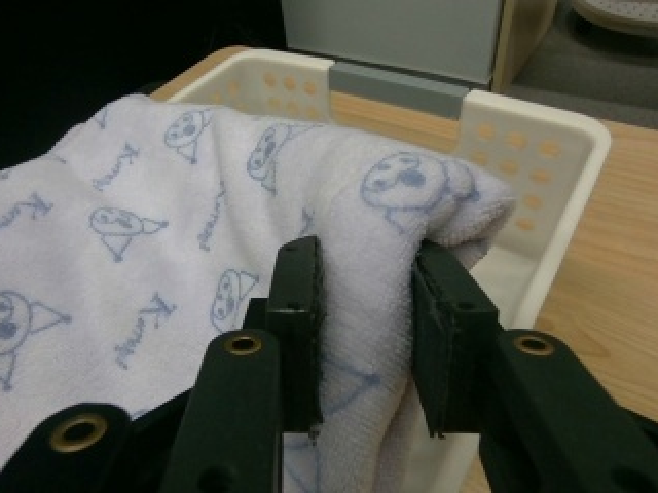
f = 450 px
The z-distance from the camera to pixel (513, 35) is 1.228 meters.
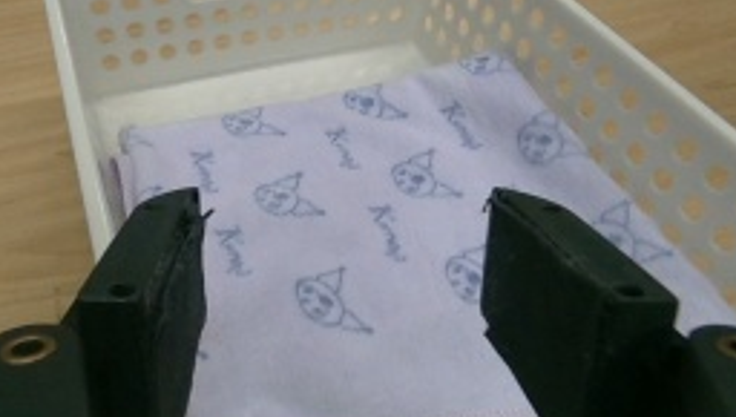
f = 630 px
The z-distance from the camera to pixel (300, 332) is 0.211 meters.
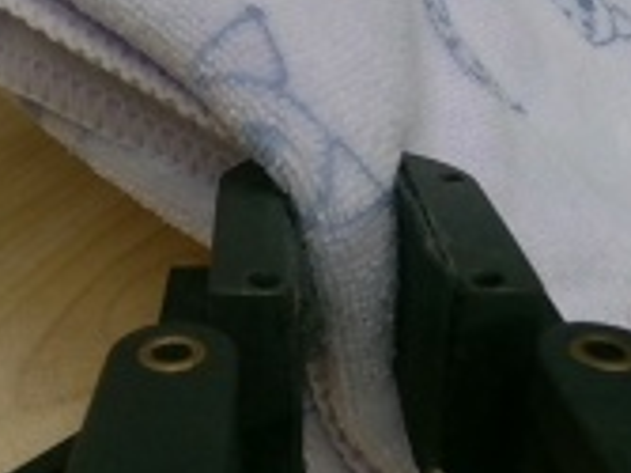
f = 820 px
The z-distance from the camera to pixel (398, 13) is 0.118 meters.
